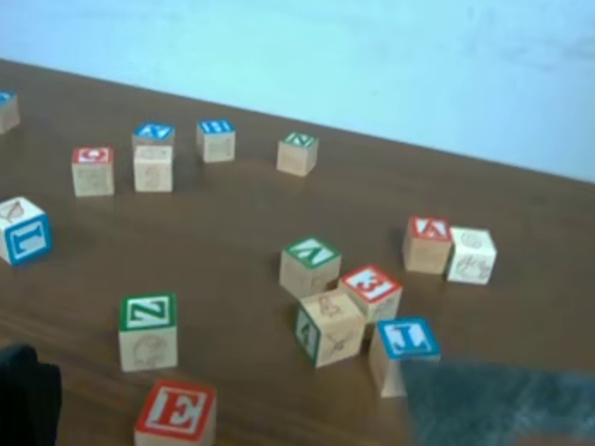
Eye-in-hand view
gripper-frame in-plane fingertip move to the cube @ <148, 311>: left 9.9 cm and down 13.0 cm
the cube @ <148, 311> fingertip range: 24.4 cm
